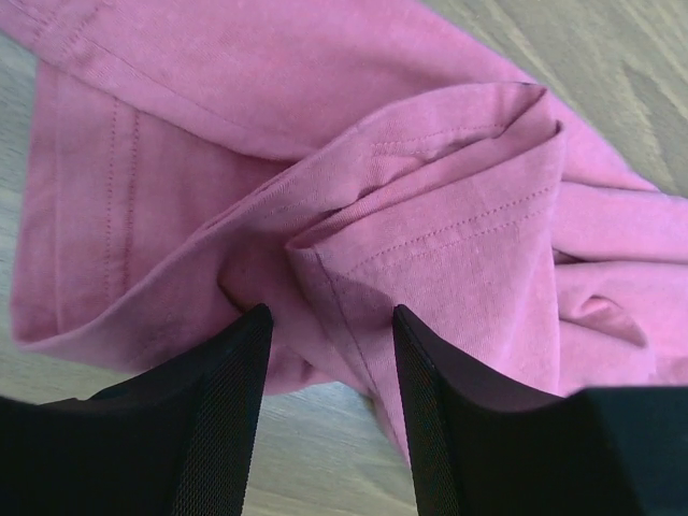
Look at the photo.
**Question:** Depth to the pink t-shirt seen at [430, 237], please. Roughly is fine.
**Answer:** 15 cm.

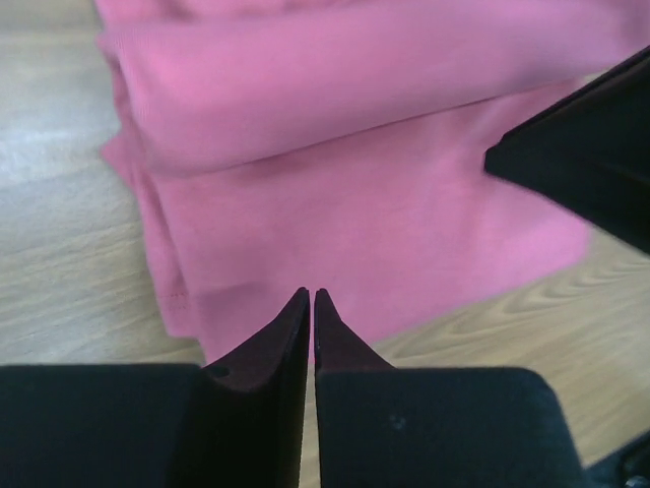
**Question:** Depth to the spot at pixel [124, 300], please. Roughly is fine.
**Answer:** 19 cm.

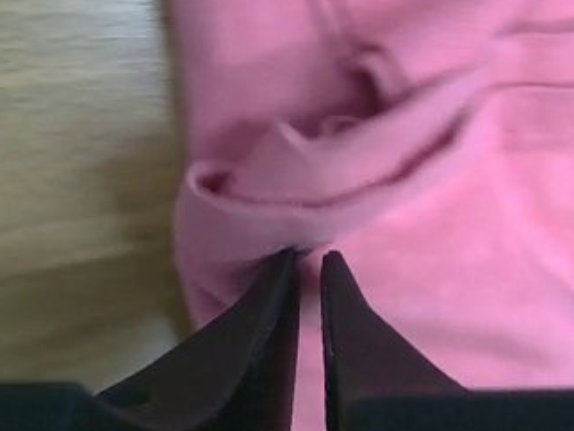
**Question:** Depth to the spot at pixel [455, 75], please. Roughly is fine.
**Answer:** 17 cm.

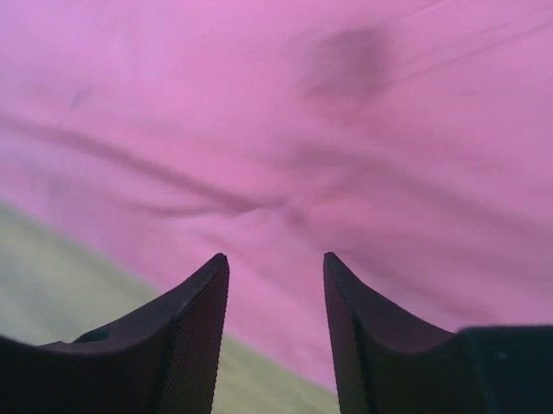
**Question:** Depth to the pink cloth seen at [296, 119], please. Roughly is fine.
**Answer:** 22 cm.

